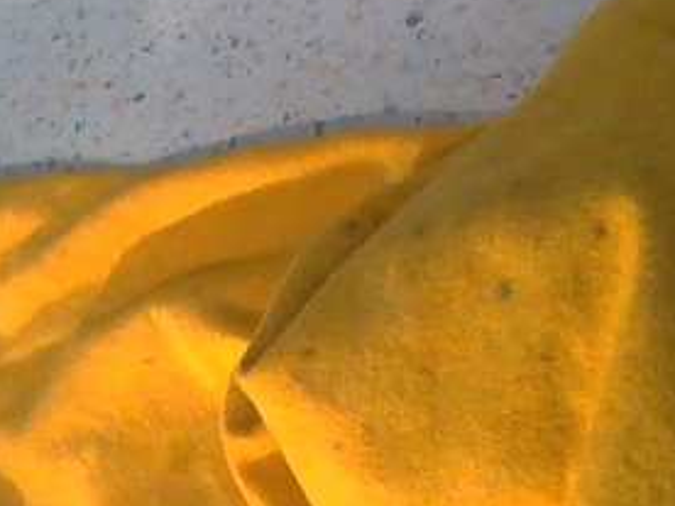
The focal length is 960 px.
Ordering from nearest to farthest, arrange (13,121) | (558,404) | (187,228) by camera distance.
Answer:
(558,404)
(187,228)
(13,121)

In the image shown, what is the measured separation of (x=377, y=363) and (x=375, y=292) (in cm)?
1.1

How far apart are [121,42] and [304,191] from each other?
3.07 inches

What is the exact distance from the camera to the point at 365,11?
22.2cm

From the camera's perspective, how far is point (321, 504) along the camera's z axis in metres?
0.157

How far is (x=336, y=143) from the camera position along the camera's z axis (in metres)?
0.211

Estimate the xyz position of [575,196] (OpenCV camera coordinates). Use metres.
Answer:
(0.033, -0.008, 0.131)

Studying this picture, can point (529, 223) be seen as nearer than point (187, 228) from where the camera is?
Yes

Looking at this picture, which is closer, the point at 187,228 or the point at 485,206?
the point at 485,206

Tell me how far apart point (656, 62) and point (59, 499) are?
173mm

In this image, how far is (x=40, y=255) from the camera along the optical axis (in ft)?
0.816

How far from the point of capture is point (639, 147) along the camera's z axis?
0.436 feet

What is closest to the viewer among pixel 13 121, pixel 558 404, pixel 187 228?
pixel 558 404

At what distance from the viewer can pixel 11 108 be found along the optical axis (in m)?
0.278

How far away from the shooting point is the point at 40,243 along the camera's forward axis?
0.822ft

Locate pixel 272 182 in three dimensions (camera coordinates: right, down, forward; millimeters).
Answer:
(-14, -15, 218)

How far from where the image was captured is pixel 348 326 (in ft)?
0.493

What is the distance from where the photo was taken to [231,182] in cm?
22.3

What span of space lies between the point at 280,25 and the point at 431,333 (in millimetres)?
115

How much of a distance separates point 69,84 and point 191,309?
0.274 ft

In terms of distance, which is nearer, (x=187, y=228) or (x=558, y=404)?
(x=558, y=404)

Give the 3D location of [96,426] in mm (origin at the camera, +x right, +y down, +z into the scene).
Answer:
(-58, 43, 236)

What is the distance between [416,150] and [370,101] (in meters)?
0.022
